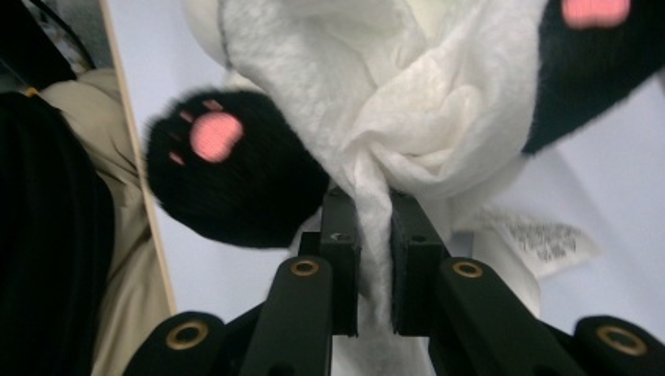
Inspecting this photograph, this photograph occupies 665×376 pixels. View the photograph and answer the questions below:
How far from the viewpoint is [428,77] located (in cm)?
9.1

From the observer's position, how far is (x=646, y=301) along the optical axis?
0.170 metres

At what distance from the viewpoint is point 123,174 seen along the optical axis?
13.75 inches

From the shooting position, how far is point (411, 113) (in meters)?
0.090

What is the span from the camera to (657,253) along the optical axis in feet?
0.582

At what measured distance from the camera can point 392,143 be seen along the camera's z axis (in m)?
0.092

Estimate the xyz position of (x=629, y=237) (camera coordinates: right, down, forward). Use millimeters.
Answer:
(159, 26, 181)

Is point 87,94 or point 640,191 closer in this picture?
point 640,191

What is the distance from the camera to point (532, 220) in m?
0.188

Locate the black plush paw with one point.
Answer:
(226, 168)

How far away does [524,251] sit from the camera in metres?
0.182

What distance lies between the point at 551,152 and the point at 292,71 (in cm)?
17.8

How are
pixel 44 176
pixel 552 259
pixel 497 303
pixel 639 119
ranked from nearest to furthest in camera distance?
pixel 497 303
pixel 552 259
pixel 639 119
pixel 44 176

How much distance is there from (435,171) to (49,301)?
12.90 inches

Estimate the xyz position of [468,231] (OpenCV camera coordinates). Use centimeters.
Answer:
(7.6, 2.4, 19.0)

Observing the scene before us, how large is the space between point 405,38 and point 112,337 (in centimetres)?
33.9

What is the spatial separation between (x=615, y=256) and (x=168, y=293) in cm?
24.4

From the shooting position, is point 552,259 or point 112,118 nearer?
point 552,259
